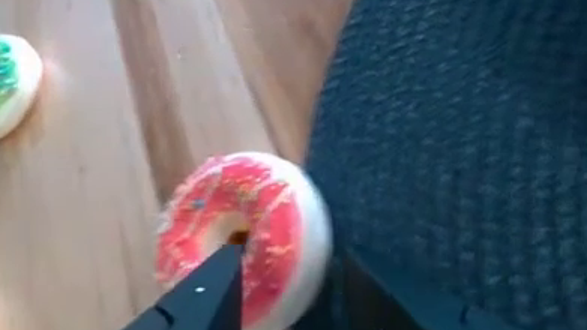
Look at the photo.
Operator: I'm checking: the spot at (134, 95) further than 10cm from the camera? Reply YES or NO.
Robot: YES.
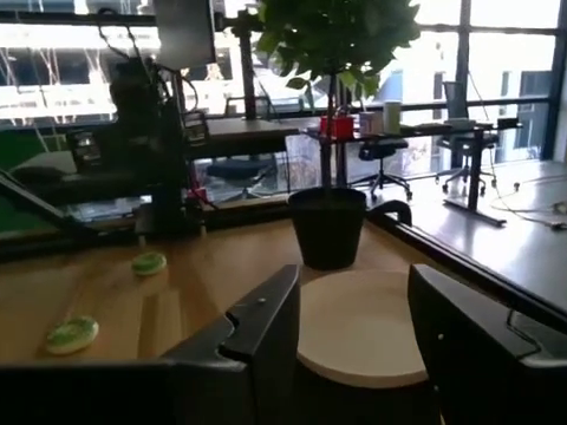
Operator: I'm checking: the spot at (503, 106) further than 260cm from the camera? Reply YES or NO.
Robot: YES.
